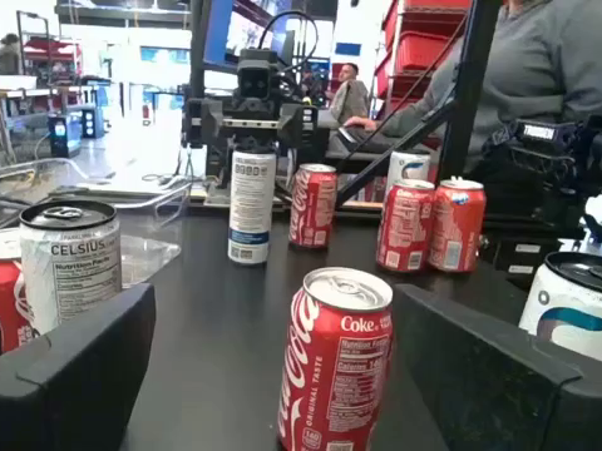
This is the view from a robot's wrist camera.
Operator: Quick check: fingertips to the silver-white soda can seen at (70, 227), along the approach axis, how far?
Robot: Moving straight along its axis, the tool tip reaches the level of the silver-white soda can seen at (70, 227) after 11.5 cm.
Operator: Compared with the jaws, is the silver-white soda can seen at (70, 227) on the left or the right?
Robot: With respect to the fingers, the silver-white soda can seen at (70, 227) is located on the left.
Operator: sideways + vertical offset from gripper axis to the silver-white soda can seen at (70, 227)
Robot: The alignment correction needed for the silver-white soda can seen at (70, 227) in the end effector's frame is 10.8 cm to the left and 2.1 cm down.
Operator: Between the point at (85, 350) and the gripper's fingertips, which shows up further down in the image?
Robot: The point at (85, 350) is further down in the image.
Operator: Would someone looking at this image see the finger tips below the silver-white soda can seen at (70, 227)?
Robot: Yes.
